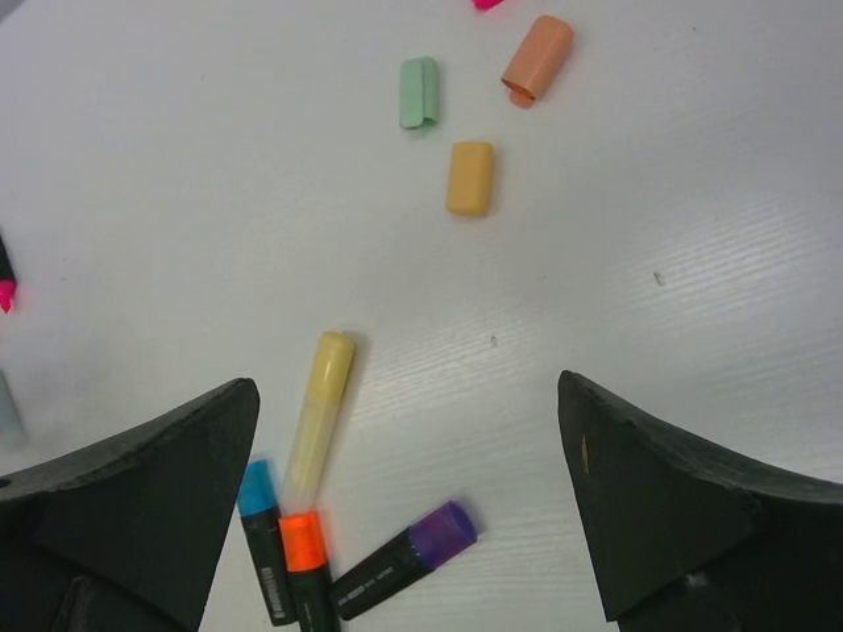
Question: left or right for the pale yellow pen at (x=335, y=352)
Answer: left

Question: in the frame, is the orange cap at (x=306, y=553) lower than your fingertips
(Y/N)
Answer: Y

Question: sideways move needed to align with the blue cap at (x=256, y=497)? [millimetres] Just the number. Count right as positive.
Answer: -105

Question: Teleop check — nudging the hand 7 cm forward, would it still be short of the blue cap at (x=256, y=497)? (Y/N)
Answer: N

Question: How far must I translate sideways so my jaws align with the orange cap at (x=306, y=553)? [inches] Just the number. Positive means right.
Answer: -2.7

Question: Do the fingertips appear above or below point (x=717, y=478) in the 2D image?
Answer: above

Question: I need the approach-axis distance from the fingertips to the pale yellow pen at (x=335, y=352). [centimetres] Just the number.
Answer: 10.8

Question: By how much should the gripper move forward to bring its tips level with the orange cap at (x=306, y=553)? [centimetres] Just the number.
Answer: 1.5

